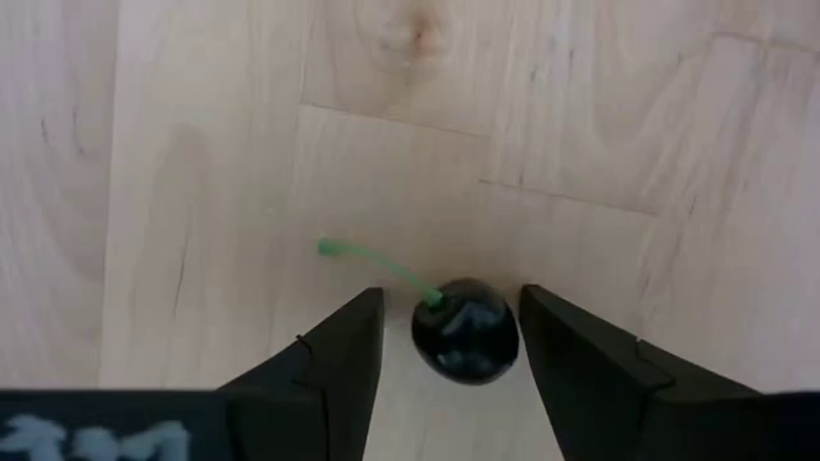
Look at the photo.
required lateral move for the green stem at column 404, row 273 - left
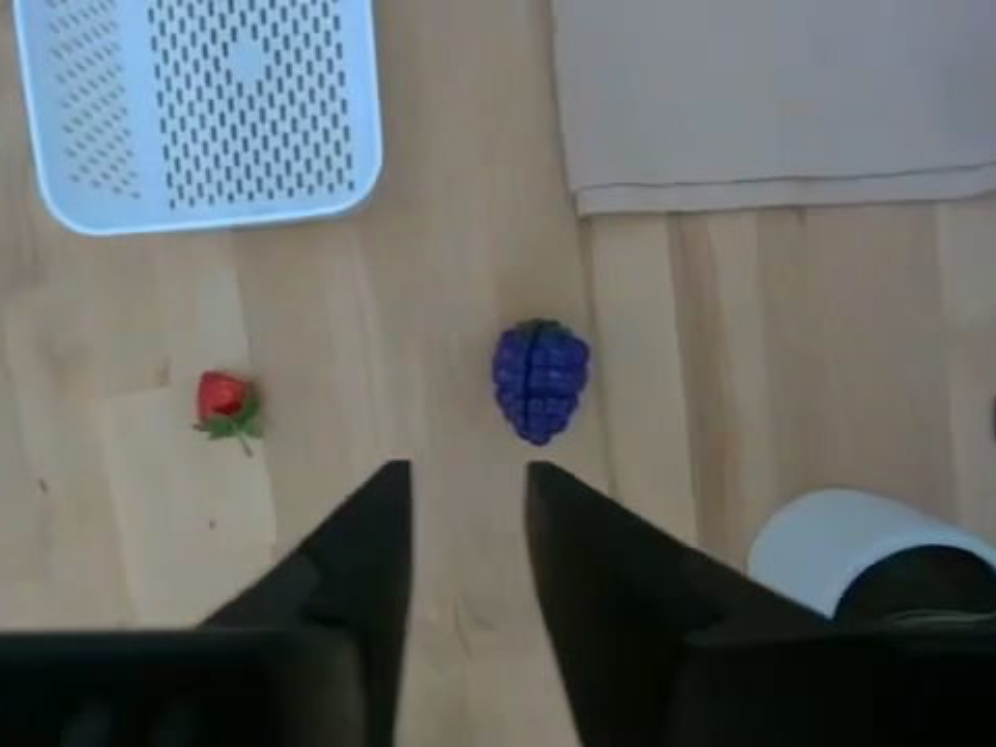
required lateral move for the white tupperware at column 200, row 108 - left
